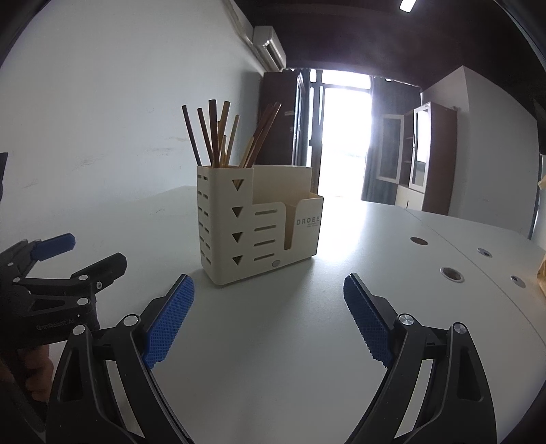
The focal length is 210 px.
Question: Seen from the camera, which is farther off, the spot at (168, 80) or the spot at (393, 280)? Tell me briefly.
Answer: The spot at (168, 80), I'd say.

Question: Seen from the camera, which is farther off, the spot at (440, 150) or the spot at (397, 156)? Tell me briefly.
Answer: The spot at (397, 156), I'd say.

Question: Seen from the camera, which is farther off, the spot at (407, 310) or the spot at (186, 242)? Tell me briefly.
Answer: The spot at (186, 242), I'd say.

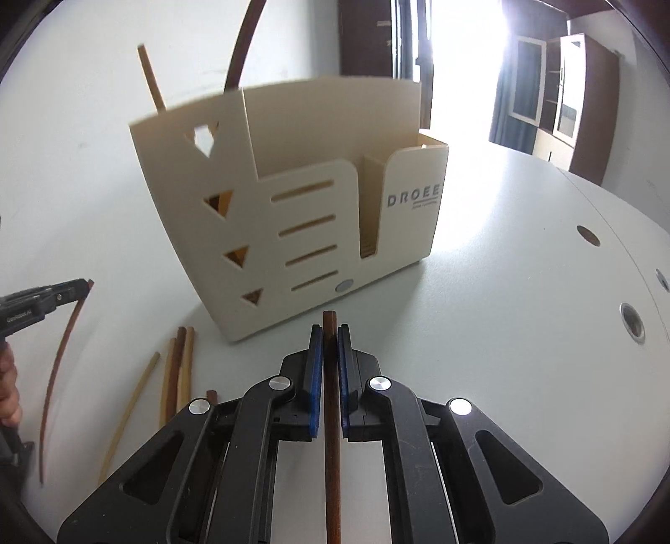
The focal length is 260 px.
Question: Seen from the camera, which is farther off, the spot at (466, 83) or the spot at (466, 380)? Tell me briefly.
Answer: The spot at (466, 83), I'd say.

Question: Seen from the camera, which is farther off, the spot at (148, 402) or the spot at (171, 188)? Tell me briefly.
Answer: The spot at (148, 402), I'd say.

Question: Seen from the camera, which is farther off, the spot at (320, 138) or the spot at (443, 437)? Tell me briefly.
Answer: The spot at (320, 138), I'd say.

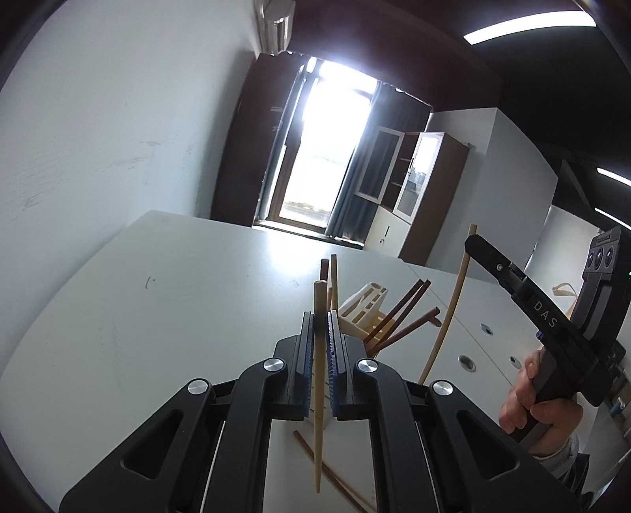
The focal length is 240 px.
Question: Seen from the camera, which is farther off, the spot at (291, 160) or the spot at (138, 119)? Tell me briefly.
Answer: The spot at (291, 160), I'd say.

Question: Seen from the camera, which is farther off, the spot at (216, 297) or the spot at (152, 332)? Tell me briefly.
Answer: The spot at (216, 297), I'd say.

Question: Seen from the camera, which is farther off, the spot at (238, 221) or the spot at (151, 100)? Tell me briefly.
Answer: The spot at (238, 221), I'd say.

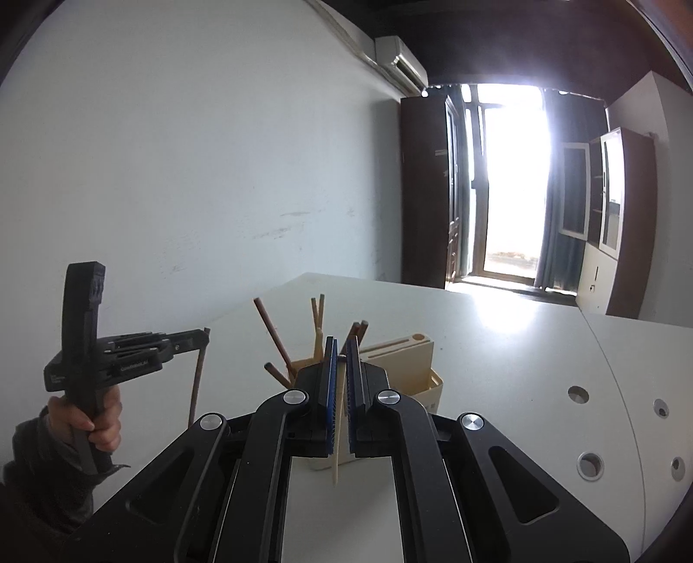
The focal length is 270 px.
Question: Seen from the camera, which is farther off, the spot at (339, 116) or the spot at (390, 214)? Tell me briefly.
Answer: The spot at (390, 214), I'd say.

Question: Seen from the camera, which is farther off, the spot at (222, 224) or the spot at (393, 330)? Tell me briefly.
Answer: The spot at (222, 224), I'd say.

Question: Seen from the camera, which is farther off, the spot at (513, 125) or the spot at (560, 368)? Tell me briefly.
Answer: The spot at (513, 125), I'd say.

